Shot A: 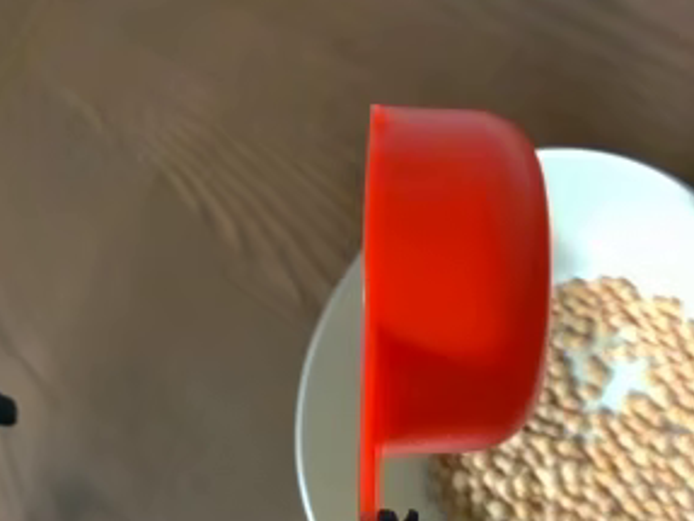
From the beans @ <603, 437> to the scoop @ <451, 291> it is 19.5 centimeters.
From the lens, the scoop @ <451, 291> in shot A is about 11.0 centimeters away.
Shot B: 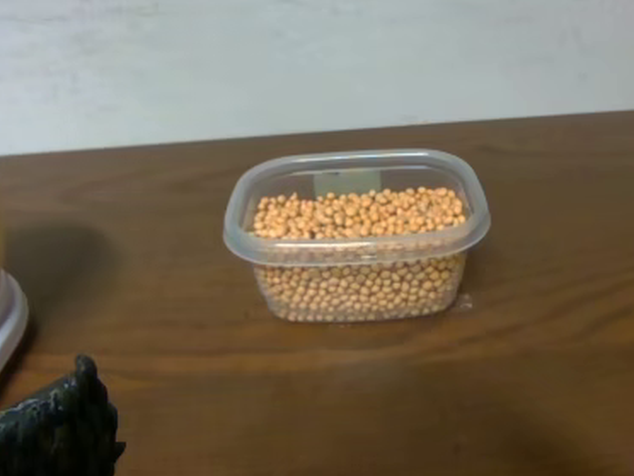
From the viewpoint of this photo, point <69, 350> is 36.5 centimeters away.
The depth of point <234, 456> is 28.6 centimeters.
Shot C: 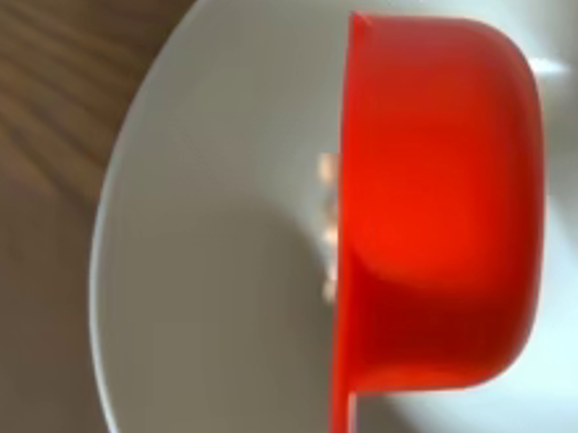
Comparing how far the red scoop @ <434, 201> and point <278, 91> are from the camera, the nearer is the red scoop @ <434, 201>.
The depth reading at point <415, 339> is 10.3 centimeters.
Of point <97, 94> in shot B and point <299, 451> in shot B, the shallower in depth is point <299, 451> in shot B.
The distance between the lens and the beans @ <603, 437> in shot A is 27.8 centimeters.
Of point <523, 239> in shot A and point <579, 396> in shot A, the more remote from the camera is point <579, 396> in shot A.
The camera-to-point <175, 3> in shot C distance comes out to 35.1 centimeters.
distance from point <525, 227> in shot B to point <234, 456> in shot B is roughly 27.3 centimeters
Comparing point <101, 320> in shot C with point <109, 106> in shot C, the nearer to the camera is point <101, 320> in shot C.
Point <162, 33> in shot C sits 35.1 centimeters from the camera.
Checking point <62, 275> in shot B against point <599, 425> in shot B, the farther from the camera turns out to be point <62, 275> in shot B.
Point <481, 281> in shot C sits 10.4 centimeters from the camera.
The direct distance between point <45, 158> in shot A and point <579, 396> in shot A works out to 60.8 centimeters.
